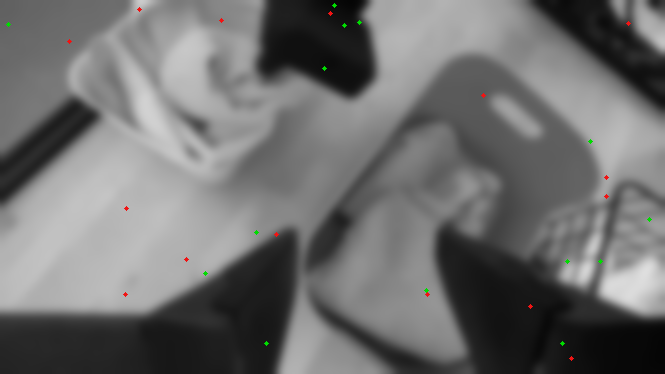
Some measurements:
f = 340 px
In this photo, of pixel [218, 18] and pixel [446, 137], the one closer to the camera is pixel [218, 18].
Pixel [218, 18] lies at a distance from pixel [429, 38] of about 281mm.
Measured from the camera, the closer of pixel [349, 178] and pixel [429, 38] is pixel [349, 178].
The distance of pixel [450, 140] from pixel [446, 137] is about 6mm.
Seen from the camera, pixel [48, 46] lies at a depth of 1220mm.
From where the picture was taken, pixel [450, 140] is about 376mm away.
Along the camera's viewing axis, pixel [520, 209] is 376mm out.
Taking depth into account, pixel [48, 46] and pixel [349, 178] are 1429mm apart.
